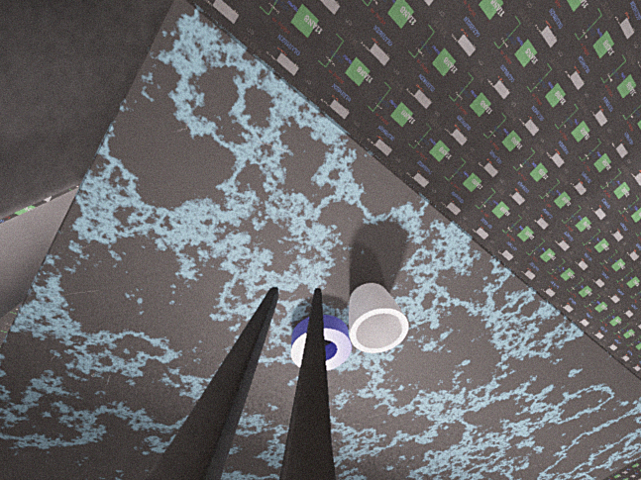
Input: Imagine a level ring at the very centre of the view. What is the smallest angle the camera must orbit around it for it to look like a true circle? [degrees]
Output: Approx. 29 deg.
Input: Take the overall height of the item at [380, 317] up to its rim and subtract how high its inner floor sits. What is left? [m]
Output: Approx. 0.035 m.
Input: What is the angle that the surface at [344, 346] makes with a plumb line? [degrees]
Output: Approx. 89 deg.
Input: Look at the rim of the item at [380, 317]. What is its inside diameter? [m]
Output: Approx. 0.042 m.
